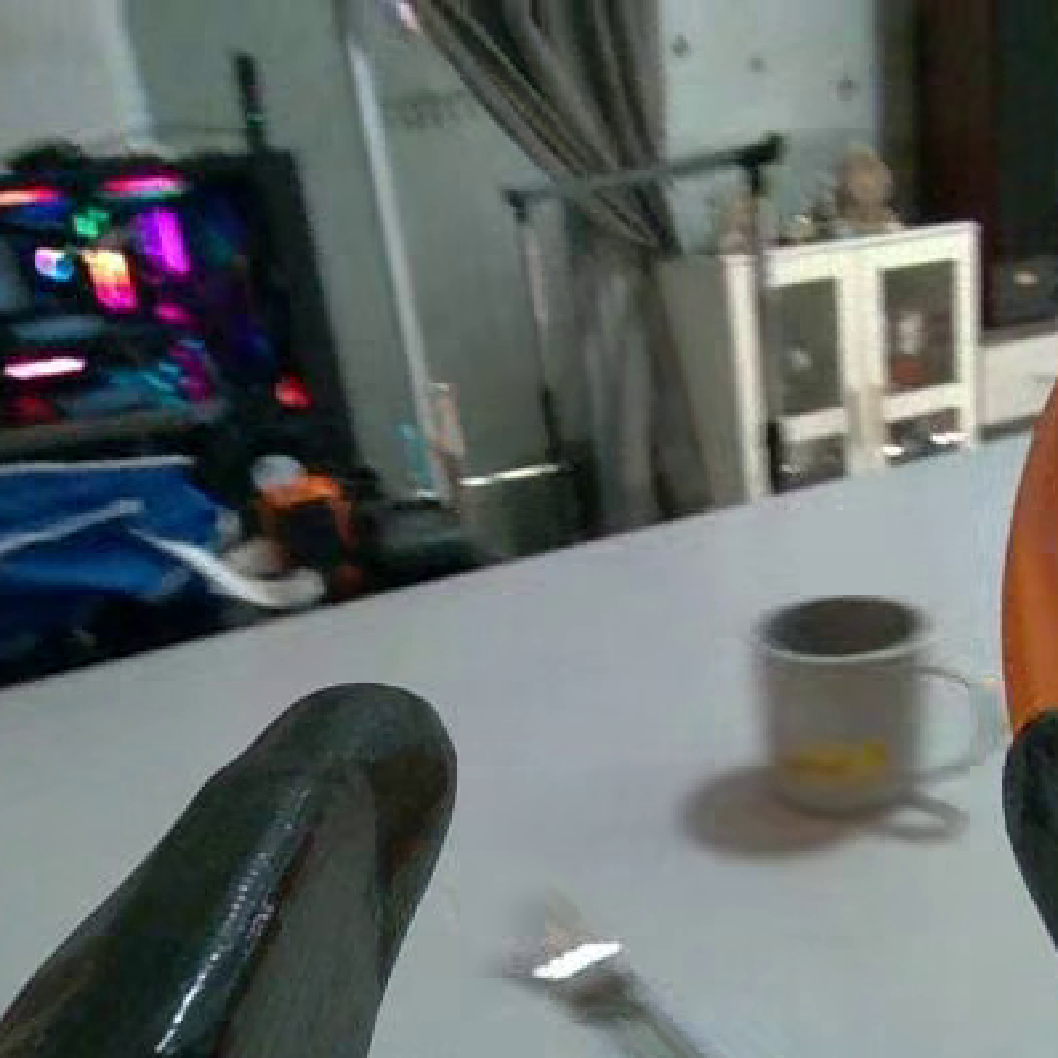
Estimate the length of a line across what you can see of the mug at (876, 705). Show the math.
True size ≈ 9.8 cm
Endpoints: (860, 597), (892, 805)
Size in the image = √((892 - 860)² + (805 - 597)²) = 210 px
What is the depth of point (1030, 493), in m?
0.219
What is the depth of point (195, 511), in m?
0.973
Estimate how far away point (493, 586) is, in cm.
84.9
